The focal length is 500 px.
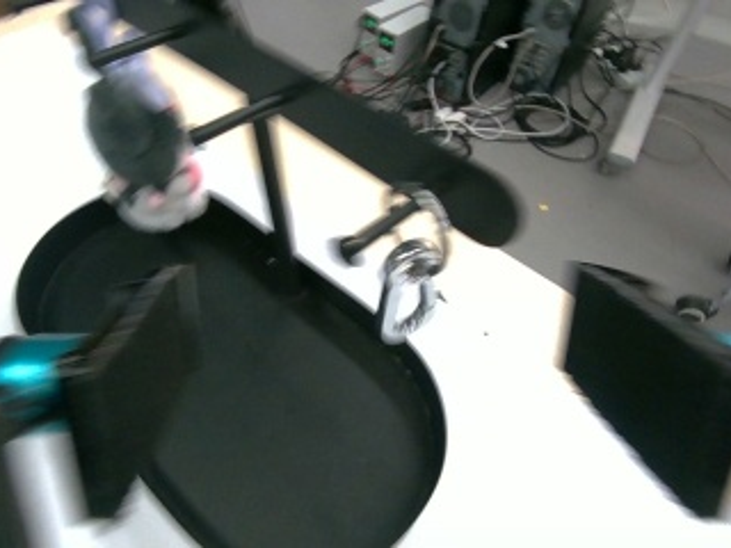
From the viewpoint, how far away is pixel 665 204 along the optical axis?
134.6 cm

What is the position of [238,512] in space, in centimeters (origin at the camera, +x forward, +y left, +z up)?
(25.5, 6.7, -12.5)

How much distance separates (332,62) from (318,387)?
61.35 inches

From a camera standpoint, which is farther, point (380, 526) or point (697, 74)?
point (697, 74)

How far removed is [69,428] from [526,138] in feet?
5.11

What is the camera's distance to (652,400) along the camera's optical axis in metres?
0.07

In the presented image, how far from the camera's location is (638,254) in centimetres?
124.1

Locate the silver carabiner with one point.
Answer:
(405, 291)

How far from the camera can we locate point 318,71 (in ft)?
5.29

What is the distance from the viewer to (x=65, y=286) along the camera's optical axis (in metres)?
0.33

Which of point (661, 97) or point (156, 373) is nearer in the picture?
point (156, 373)

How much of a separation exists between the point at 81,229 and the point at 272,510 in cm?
23.6

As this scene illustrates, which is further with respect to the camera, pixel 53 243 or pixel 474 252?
pixel 474 252

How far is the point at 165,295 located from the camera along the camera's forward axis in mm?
84

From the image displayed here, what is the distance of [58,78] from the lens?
47.4 cm

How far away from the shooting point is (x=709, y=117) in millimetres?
1584

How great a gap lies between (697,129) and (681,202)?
346 millimetres

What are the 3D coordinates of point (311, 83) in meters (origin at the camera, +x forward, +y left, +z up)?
(0.160, 0.018, 0.062)
